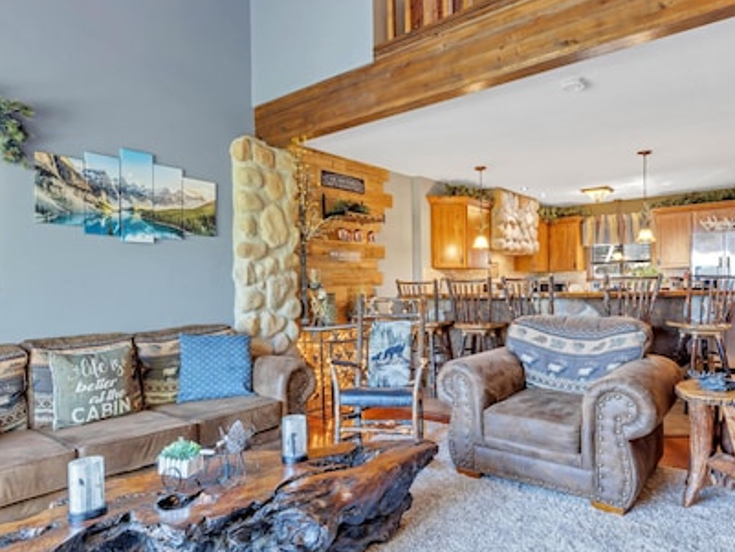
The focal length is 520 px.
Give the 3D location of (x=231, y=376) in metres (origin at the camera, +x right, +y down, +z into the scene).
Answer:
(-0.85, 0.64, 3.35)

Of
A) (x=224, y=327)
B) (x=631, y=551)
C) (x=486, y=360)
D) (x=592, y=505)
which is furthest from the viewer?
(x=224, y=327)

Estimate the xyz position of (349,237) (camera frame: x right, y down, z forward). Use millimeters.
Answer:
(-176, -393, 5418)

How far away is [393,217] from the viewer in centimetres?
606

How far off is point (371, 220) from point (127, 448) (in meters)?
3.60

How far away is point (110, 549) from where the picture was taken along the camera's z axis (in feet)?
5.40

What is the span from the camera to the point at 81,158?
3372 mm

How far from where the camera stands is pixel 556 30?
272 centimetres

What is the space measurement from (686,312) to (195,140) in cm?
407

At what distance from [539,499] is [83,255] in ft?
9.98

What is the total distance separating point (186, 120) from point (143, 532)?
3.05 meters

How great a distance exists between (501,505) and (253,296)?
2.47 metres

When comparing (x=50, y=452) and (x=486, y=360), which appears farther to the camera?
(x=486, y=360)

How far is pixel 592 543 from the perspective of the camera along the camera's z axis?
7.00 ft

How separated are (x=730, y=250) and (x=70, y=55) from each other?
713 centimetres

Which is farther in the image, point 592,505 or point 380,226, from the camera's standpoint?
point 380,226

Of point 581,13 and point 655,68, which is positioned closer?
point 581,13

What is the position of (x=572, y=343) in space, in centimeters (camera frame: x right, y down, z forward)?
(126, 42, 312)

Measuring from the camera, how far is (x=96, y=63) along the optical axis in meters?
3.45

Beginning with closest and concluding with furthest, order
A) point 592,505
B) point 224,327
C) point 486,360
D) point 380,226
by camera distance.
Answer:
1. point 592,505
2. point 486,360
3. point 224,327
4. point 380,226

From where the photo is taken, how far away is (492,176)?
638 cm

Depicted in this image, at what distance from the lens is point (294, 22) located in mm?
4045

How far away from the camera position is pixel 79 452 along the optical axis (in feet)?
7.91
